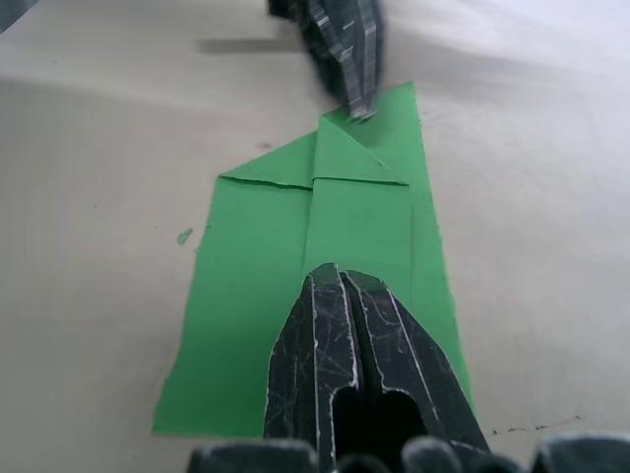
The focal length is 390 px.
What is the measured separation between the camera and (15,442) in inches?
3.12

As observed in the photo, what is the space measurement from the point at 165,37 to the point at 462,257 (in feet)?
0.518

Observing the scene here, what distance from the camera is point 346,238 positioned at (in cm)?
11.5

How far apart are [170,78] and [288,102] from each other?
4.9cm

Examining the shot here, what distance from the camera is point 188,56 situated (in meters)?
0.167

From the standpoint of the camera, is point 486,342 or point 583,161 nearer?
point 486,342

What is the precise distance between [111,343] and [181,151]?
6.8cm

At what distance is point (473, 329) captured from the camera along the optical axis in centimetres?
10.8

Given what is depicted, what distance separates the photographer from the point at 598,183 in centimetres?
15.0

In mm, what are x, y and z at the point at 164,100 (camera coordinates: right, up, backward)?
(-58, 52, -148)

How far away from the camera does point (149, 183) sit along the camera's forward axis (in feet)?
0.405

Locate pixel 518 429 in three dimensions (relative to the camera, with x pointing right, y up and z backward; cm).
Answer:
(5.0, -4.8, -9.4)

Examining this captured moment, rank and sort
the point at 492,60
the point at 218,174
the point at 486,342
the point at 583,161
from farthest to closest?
1. the point at 492,60
2. the point at 583,161
3. the point at 218,174
4. the point at 486,342

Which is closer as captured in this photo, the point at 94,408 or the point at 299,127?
the point at 94,408

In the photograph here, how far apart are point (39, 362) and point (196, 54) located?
135mm

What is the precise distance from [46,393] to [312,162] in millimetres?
97

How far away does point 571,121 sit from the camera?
0.568 ft

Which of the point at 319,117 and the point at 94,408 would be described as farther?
the point at 319,117

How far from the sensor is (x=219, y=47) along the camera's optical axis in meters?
0.173

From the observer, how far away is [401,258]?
0.112 m

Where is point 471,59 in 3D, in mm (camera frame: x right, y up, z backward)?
(79, 88, -194)

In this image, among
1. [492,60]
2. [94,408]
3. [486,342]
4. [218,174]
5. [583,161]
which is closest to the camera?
[94,408]

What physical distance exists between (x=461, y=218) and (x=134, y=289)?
0.104m
